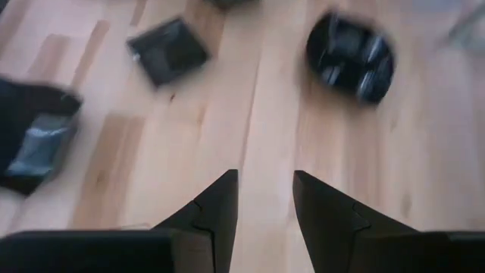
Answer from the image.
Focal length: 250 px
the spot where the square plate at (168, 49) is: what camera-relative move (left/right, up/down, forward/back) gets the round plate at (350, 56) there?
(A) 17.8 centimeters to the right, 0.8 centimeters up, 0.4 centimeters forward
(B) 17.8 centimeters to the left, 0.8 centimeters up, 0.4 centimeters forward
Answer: B
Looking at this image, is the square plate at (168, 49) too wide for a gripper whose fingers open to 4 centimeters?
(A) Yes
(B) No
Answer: A
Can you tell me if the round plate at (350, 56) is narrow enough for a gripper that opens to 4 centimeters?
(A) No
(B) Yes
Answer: A
